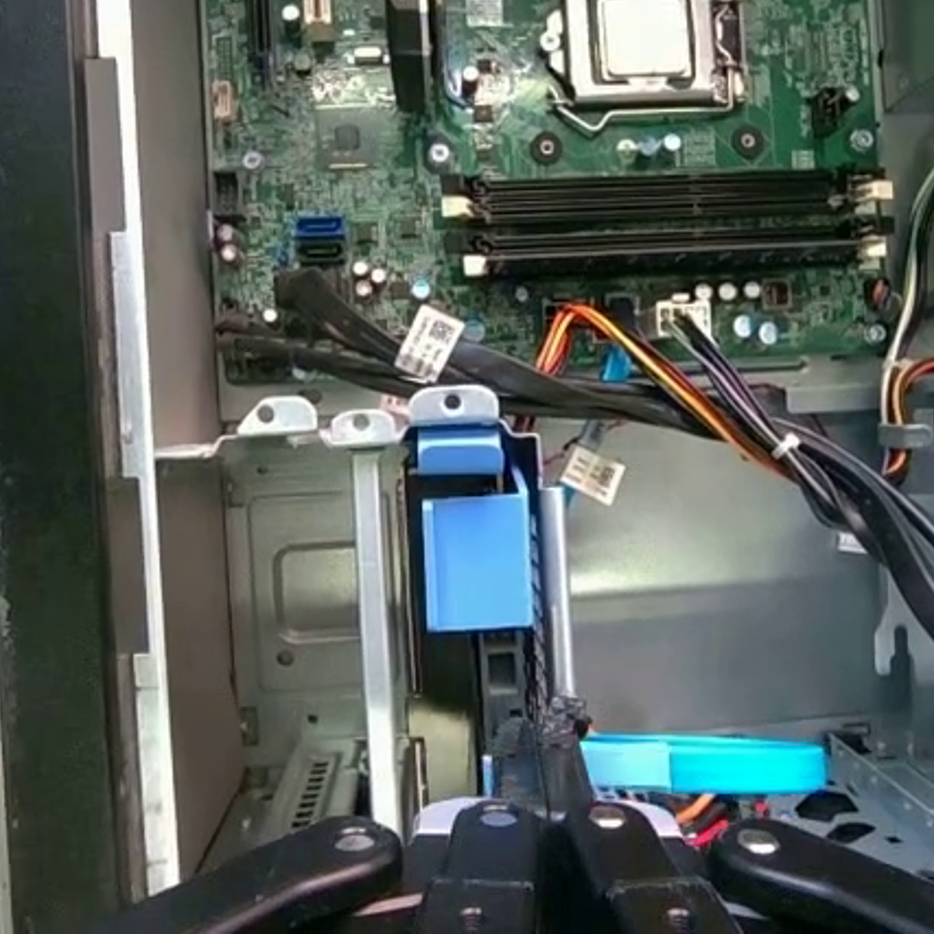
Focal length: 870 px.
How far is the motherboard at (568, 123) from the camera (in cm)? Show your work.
Real size: about 24.4 cm
Edge pixels: (211, 123), (876, 123)
Size in the image = 876 - 211 = 665 px
Depth = focal length * real size / size in the image = 870 * 24.4 / 665 = 31.9 cm
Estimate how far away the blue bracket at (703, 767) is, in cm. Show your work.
Real size: about 1.1 cm
Edge pixels: (703, 791), (705, 739)
Size in the image = sqrt((705 - 703)^2 + (791 - 739)^2) = 52 px
Depth = focal length * real size / size in the image = 870 * 1.1 / 52 = 18.4 cm
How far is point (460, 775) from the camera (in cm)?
17.4
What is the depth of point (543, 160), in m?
0.312
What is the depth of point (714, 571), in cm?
33.3
